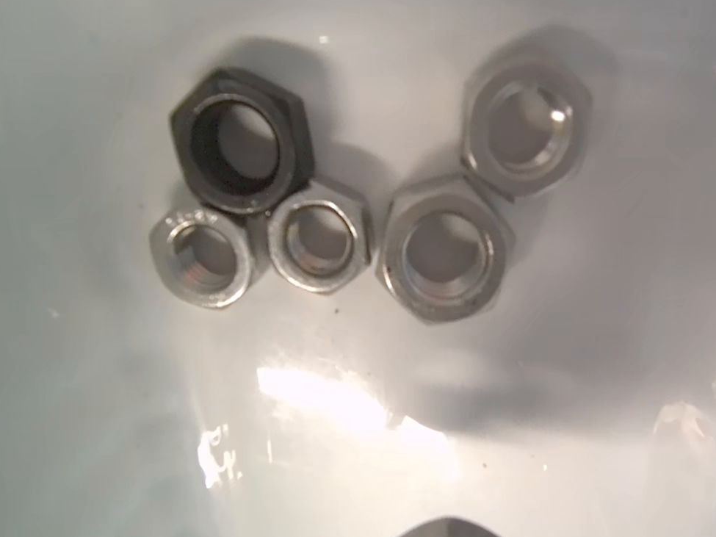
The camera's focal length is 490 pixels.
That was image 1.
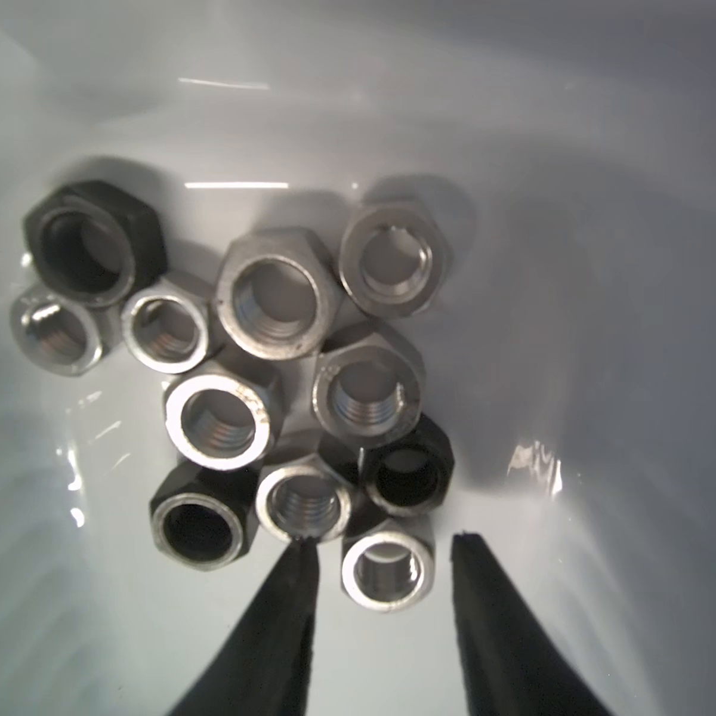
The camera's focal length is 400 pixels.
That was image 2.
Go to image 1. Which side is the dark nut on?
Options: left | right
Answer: left
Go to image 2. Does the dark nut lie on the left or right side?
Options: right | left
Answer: left
